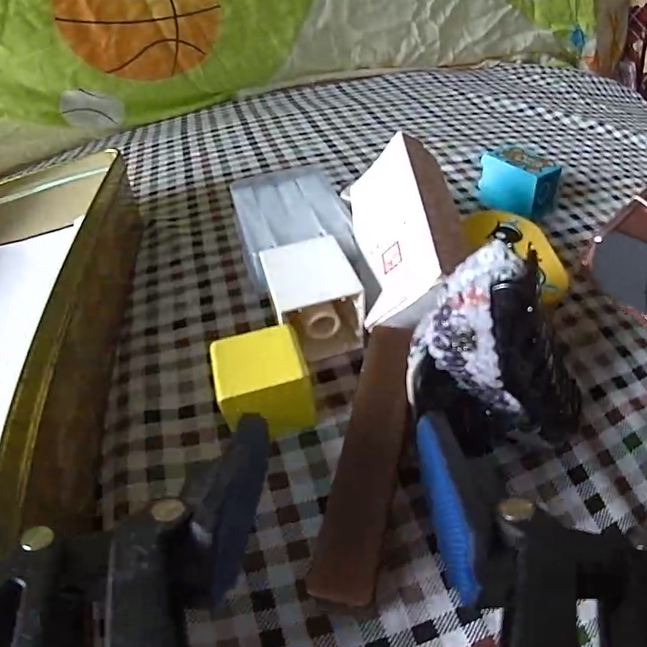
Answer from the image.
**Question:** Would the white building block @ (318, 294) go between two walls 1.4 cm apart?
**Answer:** Nope

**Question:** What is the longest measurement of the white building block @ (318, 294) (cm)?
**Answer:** That's around 4.7 cm.

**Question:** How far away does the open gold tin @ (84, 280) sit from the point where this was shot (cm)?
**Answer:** Roughly 15.8 cm from the viewpoint.

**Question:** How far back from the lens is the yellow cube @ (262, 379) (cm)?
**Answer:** About 13.4 cm.

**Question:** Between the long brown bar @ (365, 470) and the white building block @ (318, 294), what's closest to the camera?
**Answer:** The long brown bar is closer.

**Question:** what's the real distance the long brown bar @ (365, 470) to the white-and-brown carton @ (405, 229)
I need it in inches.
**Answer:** Close to 3.5 in.

